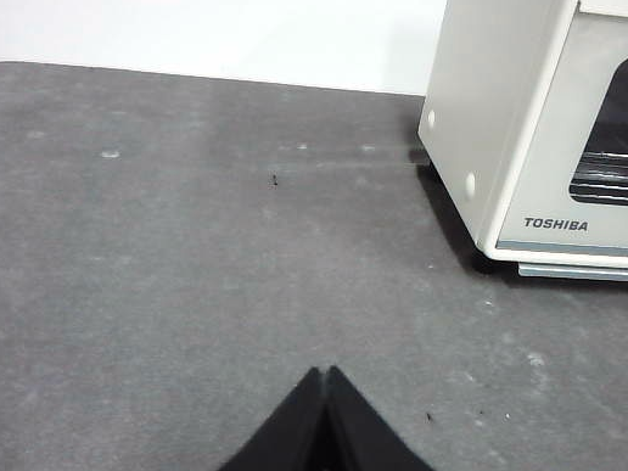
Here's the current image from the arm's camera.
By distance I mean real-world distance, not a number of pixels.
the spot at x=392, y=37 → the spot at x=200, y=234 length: 42 cm.
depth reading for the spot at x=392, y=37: 68 cm.
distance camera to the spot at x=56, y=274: 34 cm.
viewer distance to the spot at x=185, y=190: 44 cm.
